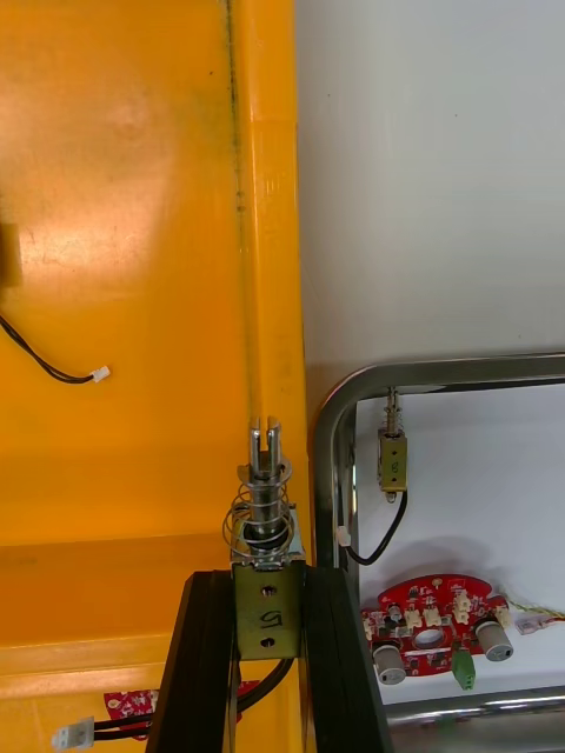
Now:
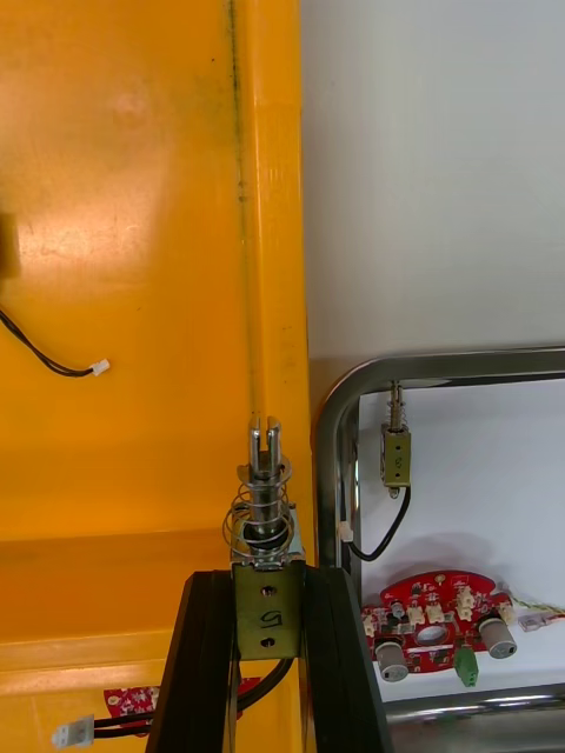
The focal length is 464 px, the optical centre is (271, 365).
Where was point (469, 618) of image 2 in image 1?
[465, 621]
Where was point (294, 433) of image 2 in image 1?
[291, 439]
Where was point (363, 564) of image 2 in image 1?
[360, 568]
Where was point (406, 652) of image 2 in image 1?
[404, 655]
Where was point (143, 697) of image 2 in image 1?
[142, 700]
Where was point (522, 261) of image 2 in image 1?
[516, 269]
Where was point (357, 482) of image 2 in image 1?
[354, 487]
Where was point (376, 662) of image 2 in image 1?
[374, 665]
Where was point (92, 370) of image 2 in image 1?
[92, 376]
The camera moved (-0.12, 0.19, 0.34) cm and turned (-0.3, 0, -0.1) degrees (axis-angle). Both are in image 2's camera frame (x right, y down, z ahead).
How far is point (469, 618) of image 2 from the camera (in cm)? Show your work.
Match in image 1: (465, 621)
Lens distortion: small
Without the rotation = (465, 621) rotated by (0.3, 0, 0.1) degrees = (464, 618)
Shift in x = 464 − 469 = -5 px, too small to triangulate
Depth ≈ 26.2 cm
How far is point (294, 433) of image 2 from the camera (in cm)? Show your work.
Match in image 1: (291, 439)
Lens distortion: small
Without the rotation = (291, 439) rotated by (0.3, 0, 0.1) degrees = (291, 437)
Shift in y = 437 − 433 = 4 px, too small to triangulate
Depth ≈ 17.6 cm
